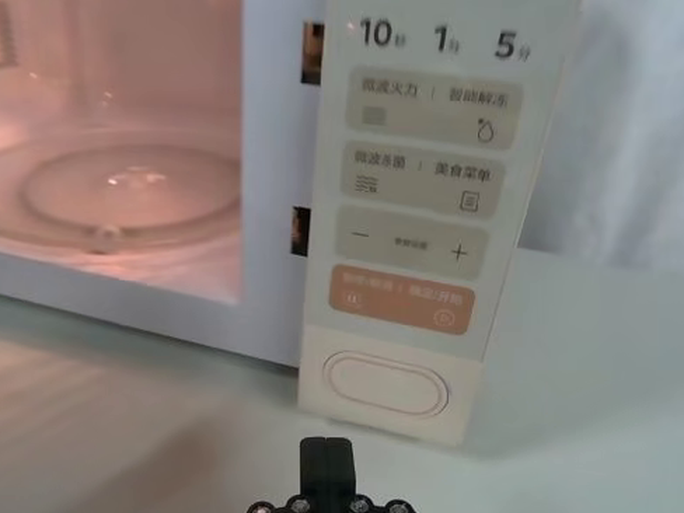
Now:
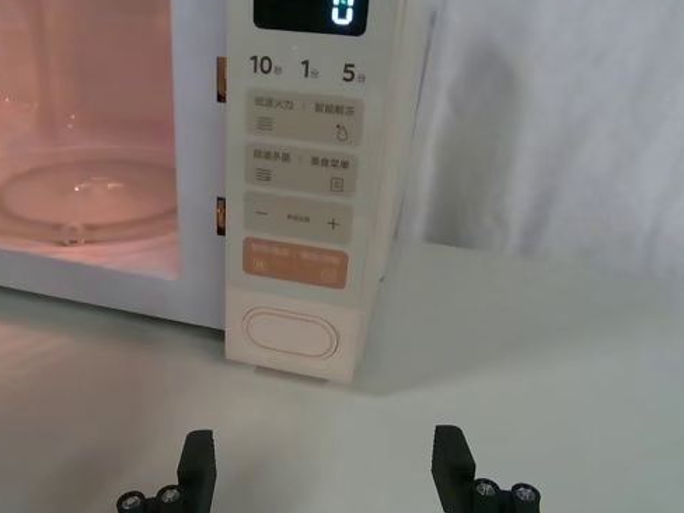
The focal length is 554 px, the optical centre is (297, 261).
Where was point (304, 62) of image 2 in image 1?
[440, 29]
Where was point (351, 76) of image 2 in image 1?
[508, 50]
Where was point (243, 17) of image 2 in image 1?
out of view
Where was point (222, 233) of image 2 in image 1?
[300, 252]
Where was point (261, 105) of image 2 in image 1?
[371, 90]
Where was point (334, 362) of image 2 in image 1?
[439, 421]
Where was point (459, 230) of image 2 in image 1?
[543, 231]
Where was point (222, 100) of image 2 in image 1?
[310, 81]
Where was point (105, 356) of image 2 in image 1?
[148, 396]
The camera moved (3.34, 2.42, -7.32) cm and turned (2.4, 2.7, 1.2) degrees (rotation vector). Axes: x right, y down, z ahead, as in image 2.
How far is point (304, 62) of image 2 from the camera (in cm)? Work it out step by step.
Match in image 1: (440, 29)
Lens distortion: small
Without the rotation = (440, 29) rotated by (-2.4, -2.7, -1.2) degrees = (406, 56)
Parallax in x = 406 - 304 = 102 px
Pixels from centre = 406 - 297 = 109 px
Depth = (focal length × move right - pixels from centre × move ahead) / parallax = (554 × 3.34 - 109 × (-7.32)) / 102 = (1850.36 - (-797.88)) / 102 = 2648.24 / 102 = 26.0 cm
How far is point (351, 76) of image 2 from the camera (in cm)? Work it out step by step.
Match in image 1: (508, 50)
Lens distortion: small
Without the rotation = (508, 50) rotated by (-2.4, -2.7, -1.2) degrees = (472, 75)
Parallax in x = 472 - 351 = 121 px
Pixels from centre = 472 - 297 = 175 px
Depth = (focal length × move right - pixels from centre × move ahead) / parallax = (554 × 3.34 - 175 × (-7.32)) / 121 = (1850.36 - (-1281)) / 121 = 3131.36 / 121 = 25.9 cm
